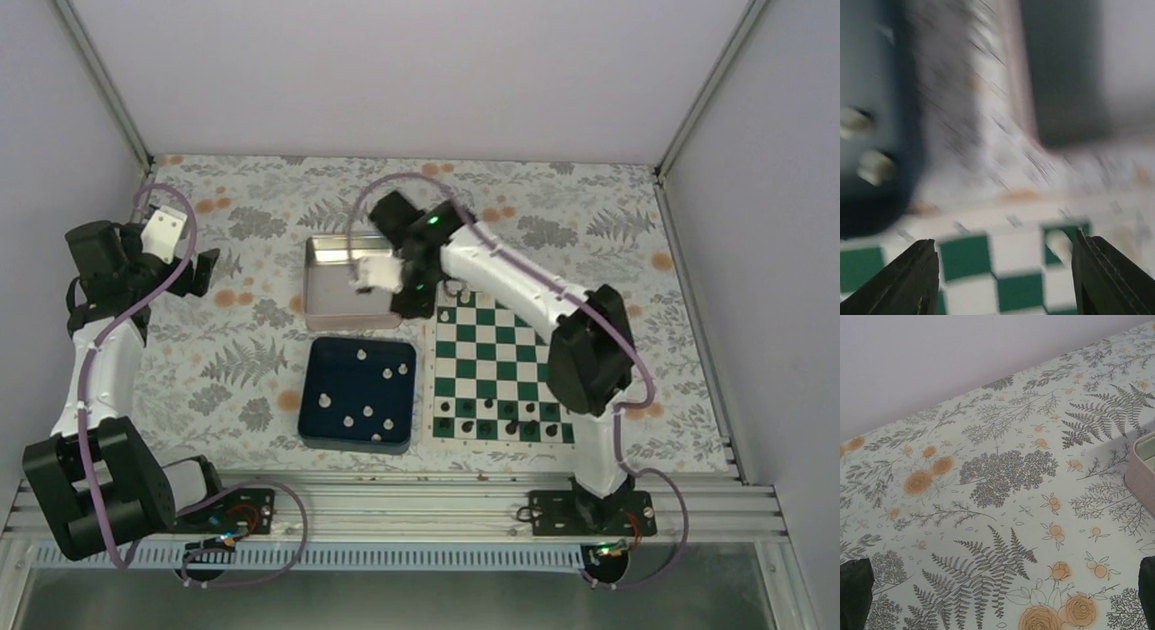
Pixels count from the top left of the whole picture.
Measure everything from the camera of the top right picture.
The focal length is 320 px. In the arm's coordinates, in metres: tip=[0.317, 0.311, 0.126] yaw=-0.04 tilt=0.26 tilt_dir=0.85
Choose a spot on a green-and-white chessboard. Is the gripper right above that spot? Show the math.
Green-and-white chessboard: at (858, 267)
Spot straight below the gripper: (984, 155)
Error right in the image ≈ -0.089 m
Error up in the image ≈ -0.076 m
Image right, in the arm's axes = (cos(yaw), sin(yaw)) = (cos(-0.04), sin(-0.04)) = (0.999, -0.040)
Image up, in the arm's axes = (-sin(yaw), cos(yaw)) = (0.040, 0.999)
Move = error right * image right + error up * image up = -0.089 * (0.999, -0.040) + (-0.076) * (0.040, 0.999) = (-0.092, -0.072) m
Target = tip + move = (0.317, 0.311) + (-0.092, -0.072) = (0.225, 0.239) m
Length of the move = sqrt((-0.092)^2 + (-0.072)^2) = 0.117 m
Lined up (within 0.02 m)? 0.117 >= 0.02, so no
